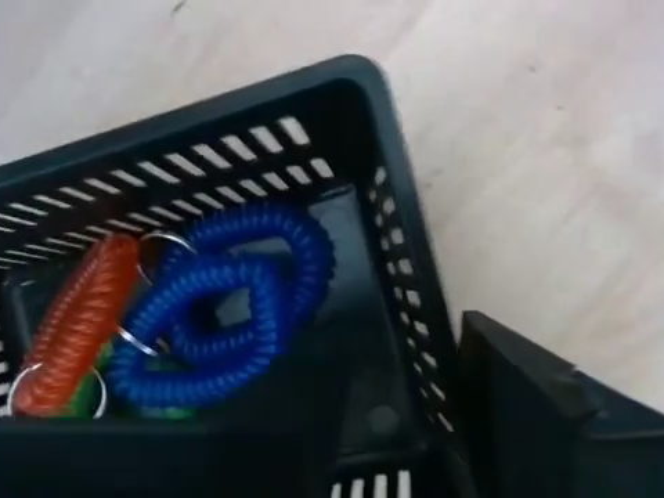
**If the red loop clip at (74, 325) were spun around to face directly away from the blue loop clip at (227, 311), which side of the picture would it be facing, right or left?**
left

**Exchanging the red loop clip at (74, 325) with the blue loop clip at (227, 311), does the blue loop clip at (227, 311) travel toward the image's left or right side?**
left

